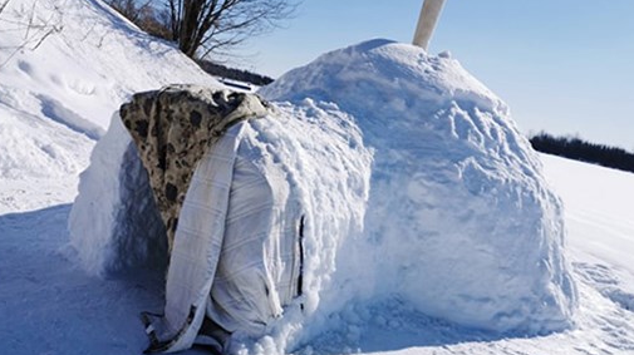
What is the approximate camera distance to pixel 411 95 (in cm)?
353

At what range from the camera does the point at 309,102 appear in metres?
3.24

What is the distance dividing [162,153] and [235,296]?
819mm

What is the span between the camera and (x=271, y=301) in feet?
7.16

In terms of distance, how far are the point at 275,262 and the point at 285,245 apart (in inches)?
3.9

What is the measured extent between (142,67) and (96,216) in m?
5.72

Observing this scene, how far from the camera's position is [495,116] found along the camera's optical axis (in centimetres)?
373

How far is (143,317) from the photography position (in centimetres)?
236

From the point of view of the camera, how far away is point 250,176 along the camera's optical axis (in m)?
2.18

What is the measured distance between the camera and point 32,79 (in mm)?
5286

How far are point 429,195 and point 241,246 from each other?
1.53m

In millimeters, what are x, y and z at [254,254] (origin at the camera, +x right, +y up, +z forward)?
(-285, -346, 2146)

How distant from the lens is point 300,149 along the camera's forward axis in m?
2.50

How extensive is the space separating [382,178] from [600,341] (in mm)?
1884

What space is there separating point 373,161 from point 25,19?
547 centimetres

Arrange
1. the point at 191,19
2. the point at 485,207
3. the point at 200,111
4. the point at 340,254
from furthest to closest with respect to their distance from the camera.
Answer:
the point at 191,19 > the point at 485,207 > the point at 340,254 > the point at 200,111

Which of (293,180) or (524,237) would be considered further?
(524,237)

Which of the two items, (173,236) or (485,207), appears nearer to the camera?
(173,236)

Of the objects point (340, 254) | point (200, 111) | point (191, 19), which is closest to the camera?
point (200, 111)

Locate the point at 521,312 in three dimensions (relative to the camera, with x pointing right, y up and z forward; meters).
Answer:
(1.35, -0.90, 3.23)

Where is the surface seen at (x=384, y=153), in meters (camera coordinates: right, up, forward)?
(0.46, 0.16, 3.24)

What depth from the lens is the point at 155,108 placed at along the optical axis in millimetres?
2409
